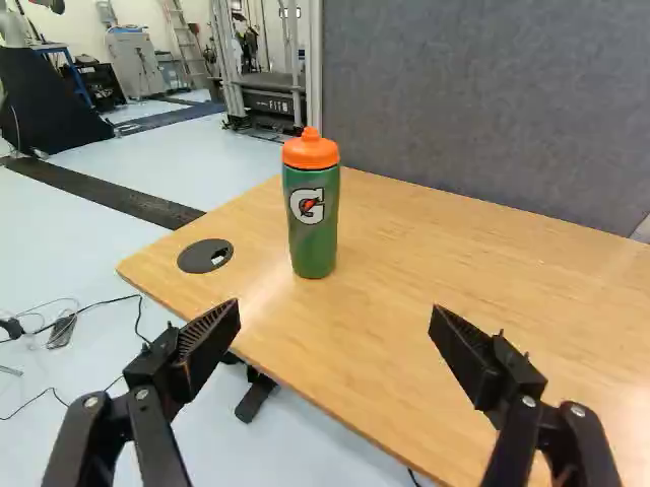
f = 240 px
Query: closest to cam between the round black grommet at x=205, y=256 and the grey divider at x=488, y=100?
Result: Of the round black grommet at x=205, y=256 and the grey divider at x=488, y=100, the lower depth value goes to the round black grommet.
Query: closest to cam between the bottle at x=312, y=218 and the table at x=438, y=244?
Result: Of the bottle at x=312, y=218 and the table at x=438, y=244, the lower depth value goes to the bottle.
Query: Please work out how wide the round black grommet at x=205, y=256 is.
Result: For the round black grommet at x=205, y=256, the width is 9.4 centimeters.
